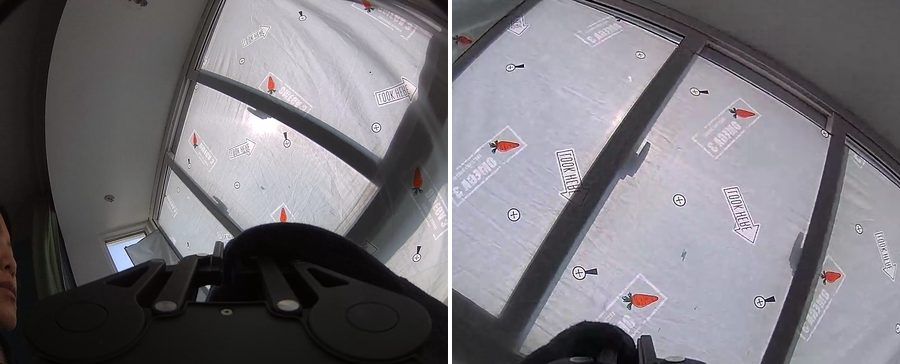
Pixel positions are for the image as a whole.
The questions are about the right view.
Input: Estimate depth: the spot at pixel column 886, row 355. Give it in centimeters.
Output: 78.2 centimeters.
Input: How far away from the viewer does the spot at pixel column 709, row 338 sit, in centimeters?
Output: 70.4 centimeters.
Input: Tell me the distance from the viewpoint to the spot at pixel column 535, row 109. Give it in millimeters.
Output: 842 millimeters.
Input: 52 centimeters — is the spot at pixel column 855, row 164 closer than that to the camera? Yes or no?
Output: No.
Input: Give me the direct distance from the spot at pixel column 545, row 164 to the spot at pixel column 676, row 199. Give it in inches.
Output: 12.1 inches.
